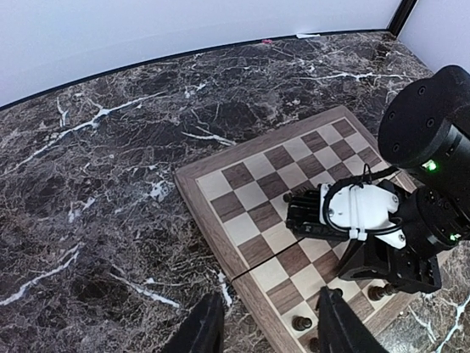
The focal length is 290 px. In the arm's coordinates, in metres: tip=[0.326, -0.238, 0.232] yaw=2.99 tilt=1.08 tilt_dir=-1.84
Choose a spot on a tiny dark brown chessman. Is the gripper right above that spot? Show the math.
Tiny dark brown chessman: at (302, 323)
Where the gripper would land: (226, 328)
Error right in the picture ≈ 0.071 m
Error up in the picture ≈ 0.004 m
Picture right, in the arm's axes = (cos(yaw), sin(yaw)) = (cos(2.99), sin(2.99)) = (-0.989, 0.151)
Picture up, in the arm's axes = (-sin(yaw), cos(yaw)) = (-0.151, -0.989)
Move = error right × picture right + error up × picture up = 0.071 × (-0.989, 0.151) + 0.004 × (-0.151, -0.989) = (-0.071, 0.007) m
New position = tip + move = (0.326, -0.238) + (-0.071, 0.007) = (0.255, -0.231) m
Length of the move = √((-0.071)² + 0.007²) = 0.071 m
Lined up (within 0.02 m)? 0.071 ≥ 0.02, so no
